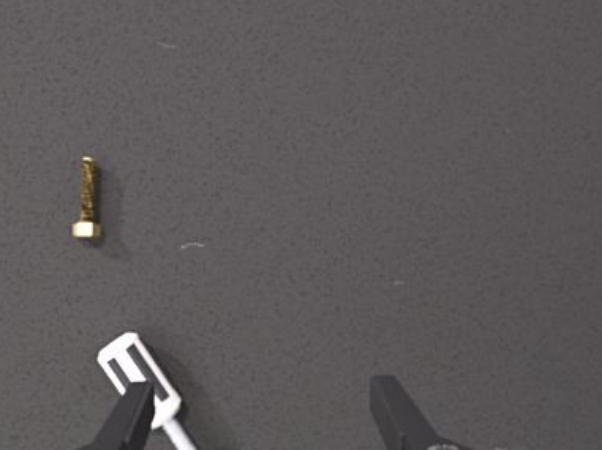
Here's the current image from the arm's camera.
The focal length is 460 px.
The screwdriver at (x=144, y=367) sits 23 cm from the camera.
Of the spot at pixel (x=443, y=41) and the bolt at (x=87, y=202), the one sitting further away is the spot at pixel (x=443, y=41).
From the camera's viewpoint, the closer of the spot at pixel (x=485, y=98) and the spot at pixel (x=220, y=139) is the spot at pixel (x=220, y=139).
Looking through the camera, the spot at pixel (x=495, y=363) is about 30 cm away.
Between the spot at pixel (x=285, y=57) and the bolt at (x=87, y=202), the distance is 15 cm.
